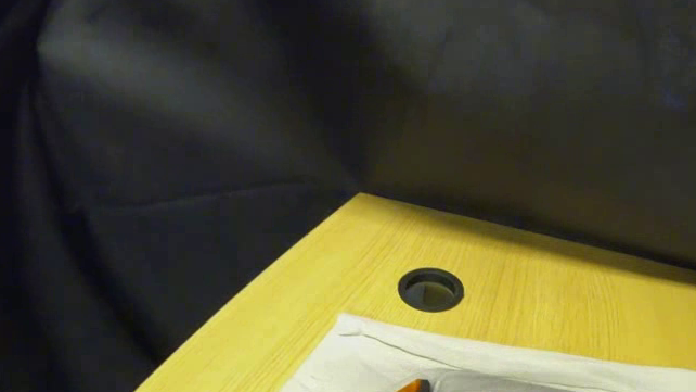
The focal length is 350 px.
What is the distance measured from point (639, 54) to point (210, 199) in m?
0.435

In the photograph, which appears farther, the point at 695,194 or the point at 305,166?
the point at 305,166

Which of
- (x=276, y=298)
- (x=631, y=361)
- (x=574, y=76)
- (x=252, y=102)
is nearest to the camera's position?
(x=631, y=361)

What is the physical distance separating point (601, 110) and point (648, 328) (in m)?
0.205

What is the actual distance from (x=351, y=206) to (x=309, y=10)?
9.30 inches

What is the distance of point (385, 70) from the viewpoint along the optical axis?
0.287 m

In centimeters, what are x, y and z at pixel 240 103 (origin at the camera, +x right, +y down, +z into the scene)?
(-11.9, -11.1, 34.8)

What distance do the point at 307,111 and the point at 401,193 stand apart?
14.0 centimetres

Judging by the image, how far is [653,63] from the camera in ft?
0.527

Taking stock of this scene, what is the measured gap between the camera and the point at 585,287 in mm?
232

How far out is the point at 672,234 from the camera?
21.1cm

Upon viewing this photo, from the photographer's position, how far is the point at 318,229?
1.136ft

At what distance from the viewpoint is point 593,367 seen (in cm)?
14.5

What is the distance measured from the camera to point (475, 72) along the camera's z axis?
0.811 feet

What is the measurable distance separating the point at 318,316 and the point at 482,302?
12.4 cm

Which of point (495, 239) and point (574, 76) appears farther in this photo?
point (495, 239)

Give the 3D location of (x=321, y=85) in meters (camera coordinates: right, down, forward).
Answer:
(-0.031, -0.123, 0.330)

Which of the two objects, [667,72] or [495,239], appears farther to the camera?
[495,239]

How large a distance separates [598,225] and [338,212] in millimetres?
264

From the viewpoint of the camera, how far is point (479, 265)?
27.5cm

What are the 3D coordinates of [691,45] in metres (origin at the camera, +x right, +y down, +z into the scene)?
(0.226, -0.139, 0.132)

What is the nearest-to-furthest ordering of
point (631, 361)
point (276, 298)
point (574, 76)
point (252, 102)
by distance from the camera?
point (631, 361)
point (574, 76)
point (276, 298)
point (252, 102)

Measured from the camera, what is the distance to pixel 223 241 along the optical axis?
40.5 centimetres
